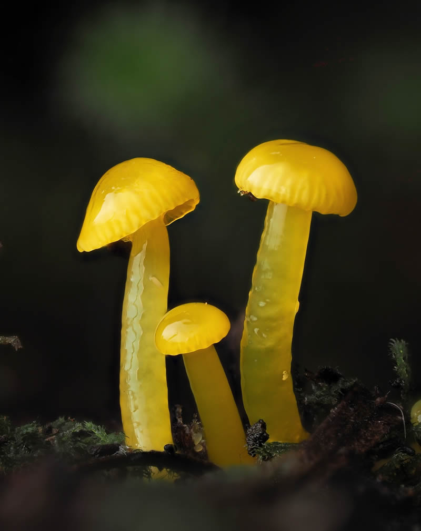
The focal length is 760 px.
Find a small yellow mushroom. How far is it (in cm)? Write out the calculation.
Position in the image: (283, 269)
Edges: (271, 439), (299, 142)
Span in the image = √((299 − 271)² + (439 − 142)²) = 298 px
Physical span ≈ 3.2 cm
Distance from the camera = focal length × physical span / span in the image = 760 × 3.2 / 298 = 8.2 cm
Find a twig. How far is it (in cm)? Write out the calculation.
Position in the image: (148, 461)
Edges: (74, 465), (218, 467)
Span in the image = √((218 − 74)² + (467 − 465)²) = 144 px
Physical span ≈ 1.3 cm
Distance from the camera = focal length × physical span / span in the image = 760 × 1.3 / 144 = 6.9 cm
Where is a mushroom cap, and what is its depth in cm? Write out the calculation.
Position in the image: (135, 201)
Edges: (82, 226), (187, 175)
Span in the image = √((187 − 82)² + (226 − 175)²) = 117 px
Physical span ≈ 1.2 cm
Distance from the camera = focal length × physical span / span in the image = 760 × 1.2 / 117 = 7.8 cm
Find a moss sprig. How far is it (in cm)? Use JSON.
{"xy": [401, 365], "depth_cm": 8.0}
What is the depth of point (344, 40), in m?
0.09
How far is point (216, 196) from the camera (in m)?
0.10
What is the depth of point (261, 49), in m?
0.10
